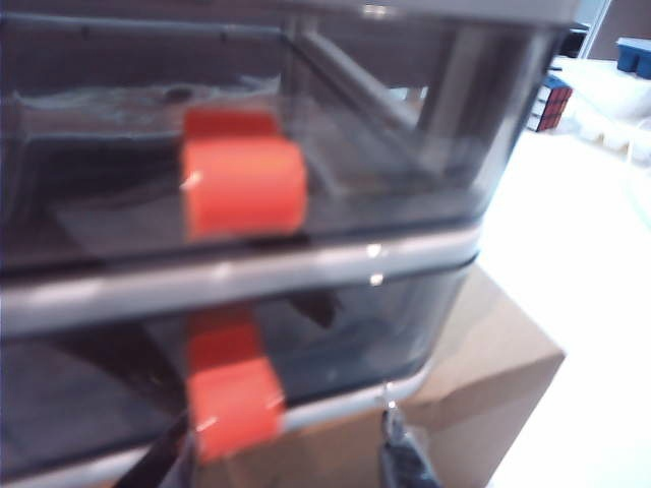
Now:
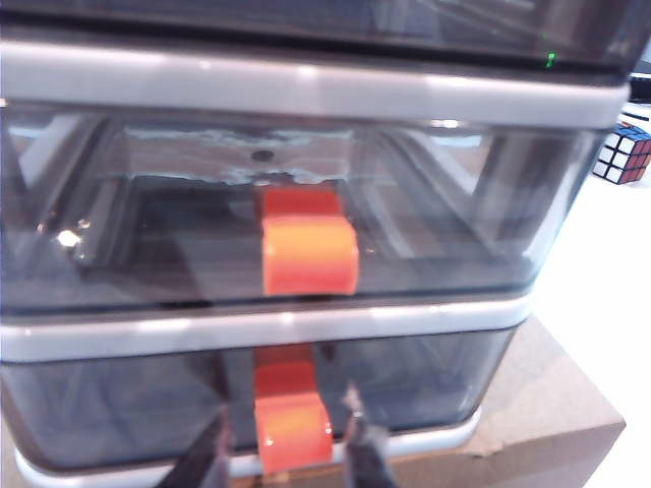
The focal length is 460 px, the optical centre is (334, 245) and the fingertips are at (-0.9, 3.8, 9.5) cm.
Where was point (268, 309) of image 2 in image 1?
[194, 262]
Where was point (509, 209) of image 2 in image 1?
[457, 130]
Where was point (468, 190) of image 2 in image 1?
[410, 120]
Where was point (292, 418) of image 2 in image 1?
[235, 392]
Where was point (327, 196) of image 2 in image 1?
[260, 115]
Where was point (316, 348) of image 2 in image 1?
[255, 309]
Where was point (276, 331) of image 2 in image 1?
[207, 288]
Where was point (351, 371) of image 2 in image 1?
[295, 332]
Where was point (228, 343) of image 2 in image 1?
[150, 307]
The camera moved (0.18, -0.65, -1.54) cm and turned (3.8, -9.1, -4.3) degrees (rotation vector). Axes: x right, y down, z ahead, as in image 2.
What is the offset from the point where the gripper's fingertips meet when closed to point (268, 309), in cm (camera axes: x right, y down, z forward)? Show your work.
Match in image 1: (194, 262)
Lens distortion: small
Without the rotation = (194, 262) rotated by (-3.8, 9.1, 4.3) degrees = (268, 284)
Disparity in y = 284 − 309 = -25 px
Pixels from centre = 284 − 245 = 39 px
Depth = (focal length × move down − pixels from centre × move ahead) / disparity = (460 × (-0.65) − 39 × (-1.54)) / (-25) = (-299 − (-60.06)) / (-25) = -238.94 / (-25) = 9.6 cm
Right of the camera = (x − centre x) × depth / focal length = (268 − 334) × 9.6 / 460 = -1.4 cm
Down from the camera = (y − centre y) × depth / focal length = (309 − 245) × 9.6 / 460 = 1.3 cm
From the fingertips = (right, down, depth) − fingertips = (-1.4, 1.3, 9.6) − (-0.9, 3.8, 9.5) = (-0.5, -2.5, 0.1) cm
Would closing now pinch that exact spot? no
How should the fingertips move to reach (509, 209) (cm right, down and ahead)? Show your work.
Match in image 1: (457, 130)
Lens distortion: small
Without the rotation = (457, 130) rotated by (-3.8, 9.1, 4.3) degrees = (545, 169)
Disparity in y = 169 − 209 = -40 px
Pixels from centre = 169 − 245 = -76 px
Depth = (focal length × move down − pixels from centre × move ahead) / disparity = (460 × (-0.65) − (-76) × (-1.54)) / (-40) = (-299 − 117.04) / (-40) = -416.04 / (-40) = 10.4 cm
Right of the camera = (x − centre x) × depth / focal length = (509 − 334) × 10.4 / 460 = 4.0 cm
Down from the camera = (y − centre y) × depth / focal length = (209 − 245) × 10.4 / 460 = -0.8 cm
From the fingertips = (right, down, depth) − fingertips = (4.0, -0.8, 10.4) − (-0.9, 3.8, 9.5) = (4.9, -4.6, 0.9) cm
Would closing now pinch that exact spot? no
